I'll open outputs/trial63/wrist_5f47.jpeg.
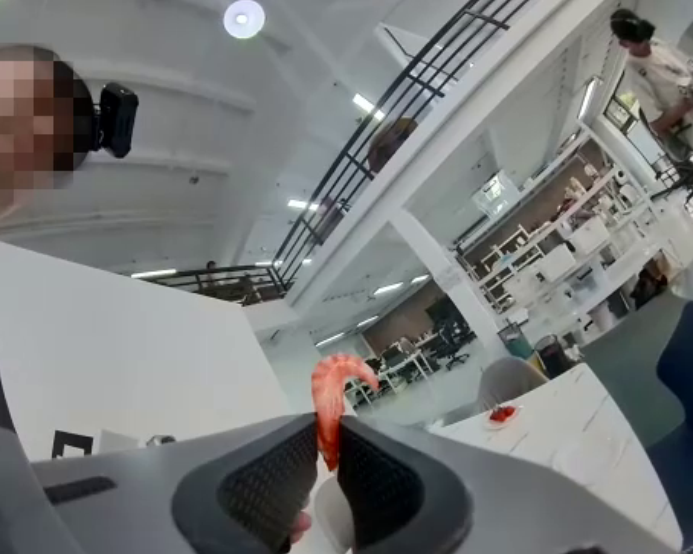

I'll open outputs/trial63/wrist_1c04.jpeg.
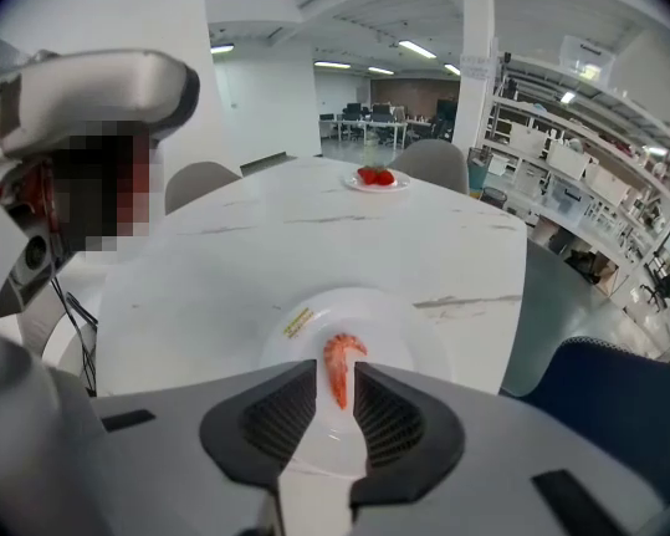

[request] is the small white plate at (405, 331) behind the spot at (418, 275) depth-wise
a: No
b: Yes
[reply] a
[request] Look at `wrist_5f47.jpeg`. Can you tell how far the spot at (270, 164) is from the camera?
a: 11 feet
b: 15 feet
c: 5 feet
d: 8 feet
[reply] b
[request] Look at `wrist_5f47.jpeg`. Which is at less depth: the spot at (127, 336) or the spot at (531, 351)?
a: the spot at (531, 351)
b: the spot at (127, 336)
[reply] b
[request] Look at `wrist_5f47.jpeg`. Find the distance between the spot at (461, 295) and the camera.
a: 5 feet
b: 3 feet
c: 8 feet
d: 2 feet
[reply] c
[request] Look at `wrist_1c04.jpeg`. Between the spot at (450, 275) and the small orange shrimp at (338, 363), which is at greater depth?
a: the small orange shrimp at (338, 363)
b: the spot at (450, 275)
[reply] b
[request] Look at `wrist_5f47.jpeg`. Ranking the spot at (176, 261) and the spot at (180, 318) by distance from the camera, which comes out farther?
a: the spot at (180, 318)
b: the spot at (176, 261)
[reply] b
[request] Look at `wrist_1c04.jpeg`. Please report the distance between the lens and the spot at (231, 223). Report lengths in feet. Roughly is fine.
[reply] 1 foot
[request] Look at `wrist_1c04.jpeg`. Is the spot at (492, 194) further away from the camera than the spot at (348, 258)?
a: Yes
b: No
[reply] a
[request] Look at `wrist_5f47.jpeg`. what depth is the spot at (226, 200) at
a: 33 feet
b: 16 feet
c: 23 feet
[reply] b
